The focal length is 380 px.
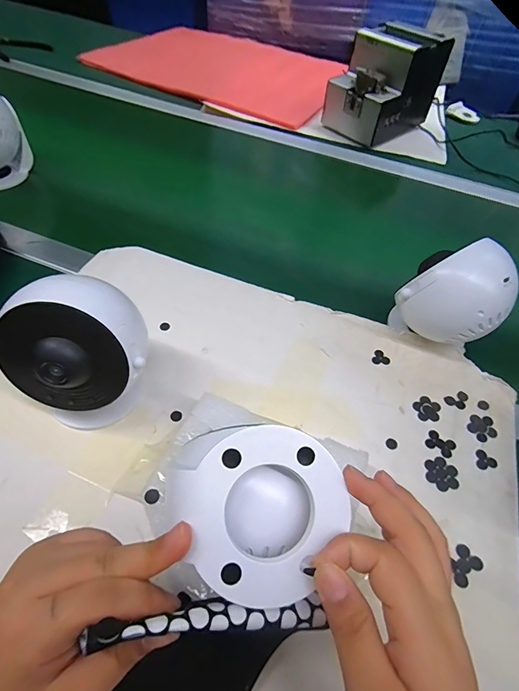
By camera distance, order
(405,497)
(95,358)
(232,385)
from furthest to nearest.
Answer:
(232,385) > (95,358) > (405,497)

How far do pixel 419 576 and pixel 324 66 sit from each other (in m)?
1.054

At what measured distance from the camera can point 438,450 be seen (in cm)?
34.5

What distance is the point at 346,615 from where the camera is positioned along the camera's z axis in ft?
0.555

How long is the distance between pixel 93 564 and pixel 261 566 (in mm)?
79

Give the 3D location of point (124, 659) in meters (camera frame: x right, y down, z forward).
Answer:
(-0.060, 0.141, 0.168)

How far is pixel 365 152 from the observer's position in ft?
2.314

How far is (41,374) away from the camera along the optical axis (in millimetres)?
276

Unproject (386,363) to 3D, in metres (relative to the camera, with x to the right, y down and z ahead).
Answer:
(0.136, 0.019, 0.399)

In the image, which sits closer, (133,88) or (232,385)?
(232,385)

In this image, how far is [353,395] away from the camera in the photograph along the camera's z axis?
1.229ft

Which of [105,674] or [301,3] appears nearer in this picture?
[105,674]

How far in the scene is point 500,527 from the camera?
30.9cm

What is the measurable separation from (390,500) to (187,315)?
11.48 inches

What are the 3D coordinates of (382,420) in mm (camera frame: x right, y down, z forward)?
(118, 72, 358)

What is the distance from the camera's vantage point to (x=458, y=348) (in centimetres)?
40.9

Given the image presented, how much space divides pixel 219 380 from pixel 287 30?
1024 mm

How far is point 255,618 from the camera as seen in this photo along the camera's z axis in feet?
0.597

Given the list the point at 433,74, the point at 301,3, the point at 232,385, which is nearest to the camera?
the point at 232,385

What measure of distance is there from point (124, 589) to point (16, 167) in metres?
0.620

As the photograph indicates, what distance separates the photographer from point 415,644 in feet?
0.504

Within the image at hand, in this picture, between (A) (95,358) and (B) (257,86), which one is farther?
(B) (257,86)

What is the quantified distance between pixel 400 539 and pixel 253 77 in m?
1.068
